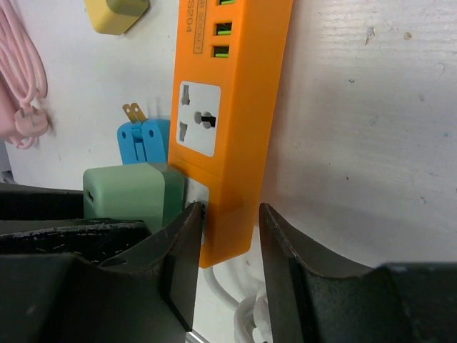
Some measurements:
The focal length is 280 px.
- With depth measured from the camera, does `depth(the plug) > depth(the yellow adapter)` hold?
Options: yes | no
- no
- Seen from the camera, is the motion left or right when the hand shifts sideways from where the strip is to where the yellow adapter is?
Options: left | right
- left
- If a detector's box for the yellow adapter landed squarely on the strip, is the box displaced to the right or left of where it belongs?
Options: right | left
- right
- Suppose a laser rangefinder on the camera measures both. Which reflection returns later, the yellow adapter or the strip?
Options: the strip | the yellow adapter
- the yellow adapter
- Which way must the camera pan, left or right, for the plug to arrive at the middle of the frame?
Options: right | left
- left
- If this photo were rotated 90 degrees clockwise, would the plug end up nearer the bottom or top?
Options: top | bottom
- top
